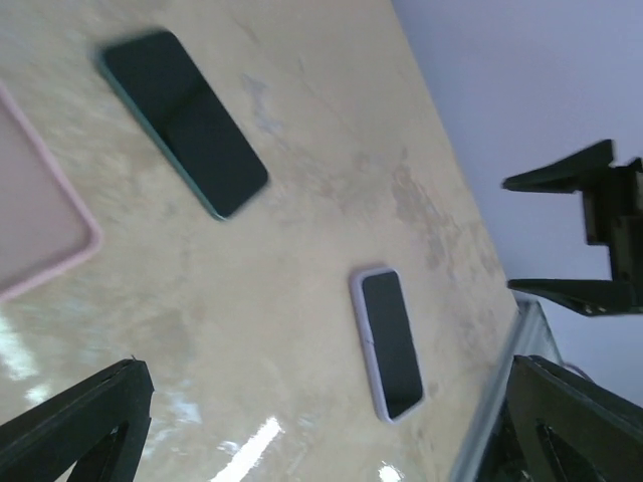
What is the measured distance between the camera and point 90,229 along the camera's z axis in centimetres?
24.3

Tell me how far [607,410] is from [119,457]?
93 mm

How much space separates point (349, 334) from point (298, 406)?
0.088 metres

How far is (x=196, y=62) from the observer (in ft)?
1.077

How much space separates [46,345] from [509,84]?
70.1cm

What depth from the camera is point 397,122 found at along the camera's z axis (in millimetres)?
546

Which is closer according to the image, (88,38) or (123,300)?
(123,300)

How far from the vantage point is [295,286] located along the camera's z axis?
0.350 m

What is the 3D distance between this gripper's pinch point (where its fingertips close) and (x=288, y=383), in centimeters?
24.2

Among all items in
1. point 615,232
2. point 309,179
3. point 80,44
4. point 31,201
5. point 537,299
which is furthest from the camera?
point 537,299

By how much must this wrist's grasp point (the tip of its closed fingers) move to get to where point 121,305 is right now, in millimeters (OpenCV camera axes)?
(-128, 6, 150)

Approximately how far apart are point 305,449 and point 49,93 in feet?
1.035

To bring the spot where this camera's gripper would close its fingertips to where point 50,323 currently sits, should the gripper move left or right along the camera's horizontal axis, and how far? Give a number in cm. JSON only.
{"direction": "left", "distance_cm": 15.4}

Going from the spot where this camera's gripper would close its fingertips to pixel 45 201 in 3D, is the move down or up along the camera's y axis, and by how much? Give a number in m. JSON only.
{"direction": "up", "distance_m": 0.058}

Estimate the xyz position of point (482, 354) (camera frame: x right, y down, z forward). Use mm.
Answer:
(234, 165, 571)

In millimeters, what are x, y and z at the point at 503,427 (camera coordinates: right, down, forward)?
(254, 260, 546)

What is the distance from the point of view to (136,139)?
0.908 ft

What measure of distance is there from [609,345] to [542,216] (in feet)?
0.956

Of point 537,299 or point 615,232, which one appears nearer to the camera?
point 615,232

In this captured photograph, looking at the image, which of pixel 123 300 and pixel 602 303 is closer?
pixel 123 300

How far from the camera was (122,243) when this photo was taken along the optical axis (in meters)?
0.254

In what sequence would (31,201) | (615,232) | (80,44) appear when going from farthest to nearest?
(615,232)
(80,44)
(31,201)

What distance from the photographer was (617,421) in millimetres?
60

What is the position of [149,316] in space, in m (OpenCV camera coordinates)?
(-0.114, 0.049, 0.256)

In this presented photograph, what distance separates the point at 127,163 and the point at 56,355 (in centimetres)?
12.9

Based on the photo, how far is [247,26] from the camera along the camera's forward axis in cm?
38.0

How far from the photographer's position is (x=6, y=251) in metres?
0.211
